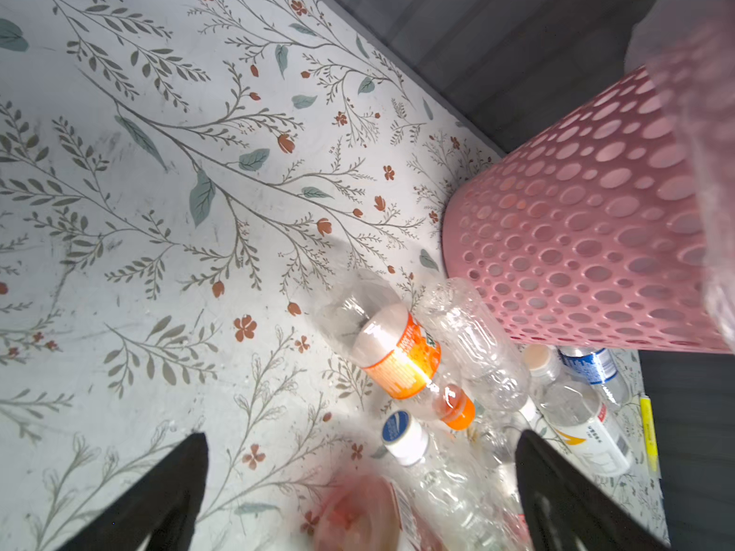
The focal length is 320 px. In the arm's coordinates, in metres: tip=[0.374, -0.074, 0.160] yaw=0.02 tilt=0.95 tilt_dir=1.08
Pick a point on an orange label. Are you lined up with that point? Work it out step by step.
Orange label: at (402, 373)
Going straight down, the gripper lands at: (231, 414)
Offset right in the image ≈ 0.105 m
Offset up in the image ≈ 0.024 m
Image right, in the arm's axes = (cos(yaw), sin(yaw)) = (cos(0.02), sin(0.02)) = (1.000, 0.020)
Image up, in the arm's axes = (-sin(yaw), cos(yaw)) = (-0.020, 1.000)
Move = offset right · image right + offset up · image up = 0.105 · (1.000, 0.020) + 0.024 · (-0.020, 1.000) = (0.105, 0.026) m
Target = tip + move = (0.374, -0.074) + (0.105, 0.026) = (0.479, -0.048) m
Length of the move = √(0.105² + 0.026²) = 0.108 m
Lined up (within 0.02 m)? 0.108 ≥ 0.02, so no
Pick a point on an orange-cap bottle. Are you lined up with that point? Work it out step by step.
Orange-cap bottle: at (367, 324)
Going straight down, the gripper lands at: (231, 414)
Offset right in the image ≈ 0.079 m
Offset up in the image ≈ 0.055 m
Image right, in the arm's axes = (cos(yaw), sin(yaw)) = (cos(0.02), sin(0.02)) = (1.000, 0.020)
Image up, in the arm's axes = (-sin(yaw), cos(yaw)) = (-0.020, 1.000)
Move = offset right · image right + offset up · image up = 0.079 · (1.000, 0.020) + 0.055 · (-0.020, 1.000) = (0.078, 0.057) m
Target = tip + move = (0.374, -0.074) + (0.078, 0.057) = (0.452, -0.017) m
Length of the move = √(0.078² + 0.057²) = 0.097 m
Lined up (within 0.02 m)? 0.097 ≥ 0.02, so no
